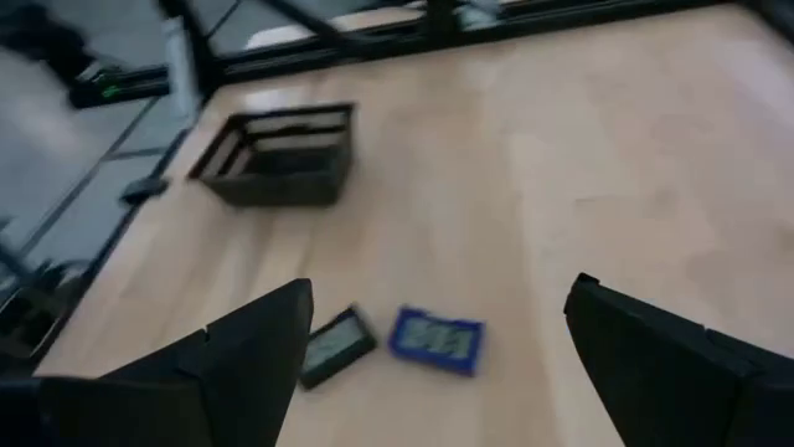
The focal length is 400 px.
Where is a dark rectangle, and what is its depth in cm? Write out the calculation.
Location: (335, 344)
Endpoints: (318, 330), (342, 367)
Apparent size = sqrt((342 - 318)^2 + (367 - 330)^2) = 44 px
Actual size ≈ 3.3 cm
Distance from the camera = focal length * actual size / apparent size = 400 * 3.3 / 44 = 30.0 cm
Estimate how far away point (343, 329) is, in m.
0.294
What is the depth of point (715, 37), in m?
0.451
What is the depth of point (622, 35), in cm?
49.4
